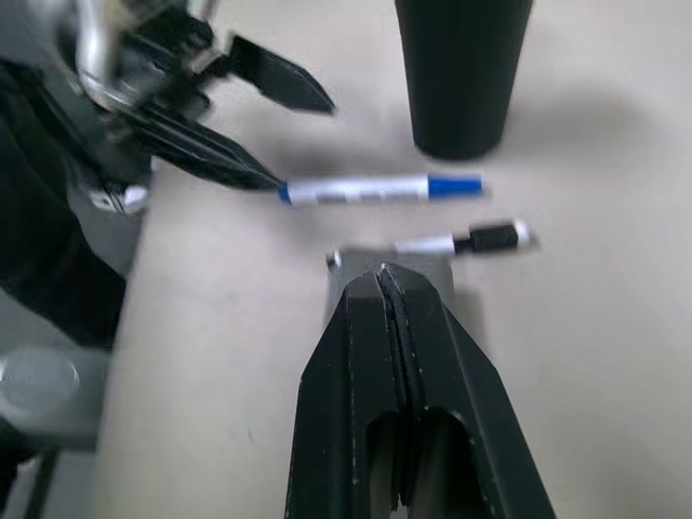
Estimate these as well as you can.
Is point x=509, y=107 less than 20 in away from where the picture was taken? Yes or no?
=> yes
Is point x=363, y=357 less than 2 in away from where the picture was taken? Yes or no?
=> no
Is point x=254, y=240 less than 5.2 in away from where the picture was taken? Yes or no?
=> no
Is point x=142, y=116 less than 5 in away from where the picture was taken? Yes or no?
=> no
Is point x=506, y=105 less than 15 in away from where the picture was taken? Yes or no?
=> yes
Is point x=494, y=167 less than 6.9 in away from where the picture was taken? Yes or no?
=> no
